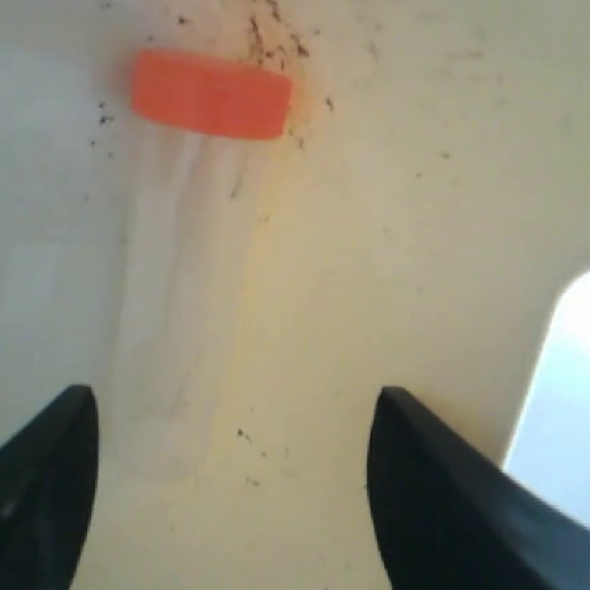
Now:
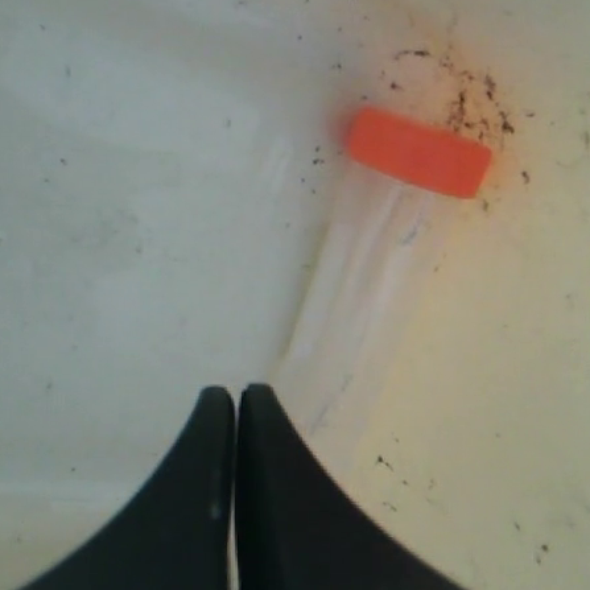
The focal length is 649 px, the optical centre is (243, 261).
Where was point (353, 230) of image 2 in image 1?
[167, 191]
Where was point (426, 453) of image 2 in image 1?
[282, 420]
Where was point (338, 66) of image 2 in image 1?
[104, 4]
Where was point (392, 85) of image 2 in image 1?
[179, 19]
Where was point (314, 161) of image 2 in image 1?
[102, 120]
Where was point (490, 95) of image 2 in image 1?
[276, 16]
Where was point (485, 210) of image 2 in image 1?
[301, 148]
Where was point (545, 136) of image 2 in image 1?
[338, 55]
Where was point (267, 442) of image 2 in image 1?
on the gripper
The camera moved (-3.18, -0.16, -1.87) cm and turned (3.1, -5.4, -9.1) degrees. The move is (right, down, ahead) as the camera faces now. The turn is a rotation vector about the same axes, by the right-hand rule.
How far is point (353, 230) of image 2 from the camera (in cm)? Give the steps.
Same point in image 1: (167, 191)
Lens distortion: small
With the camera's turn undone = (167, 191) rotated by (-3.1, 5.4, 9.1) degrees = (238, 220)
Shift in x = 238 - 353 = -115 px
Pixels from centre = 238 - 243 = -5 px
Depth = (focal length * move right - pixels from centre * move ahead) / shift = (649 * (-3.18) - (-5) * (-1.87)) / (-115) = (-2063.82 - 9.35) / (-115) = -2073.17 / (-115) = 18.0 cm
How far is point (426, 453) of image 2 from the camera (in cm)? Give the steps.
Same point in image 1: (282, 420)
Lens distortion: small
With the camera's turn undone = (282, 420) rotated by (-3.1, 5.4, 9.1) degrees = (316, 468)
Shift in x = 316 - 426 = -110 px
Pixels from centre = 316 - 243 = 73 px
Depth = (focal length * move right - pixels from centre * move ahead) / shift = (649 * (-3.18) - 73 * (-1.87)) / (-110) = (-2063.82 - (-136.51)) / (-110) = -1927.31 / (-110) = 17.5 cm
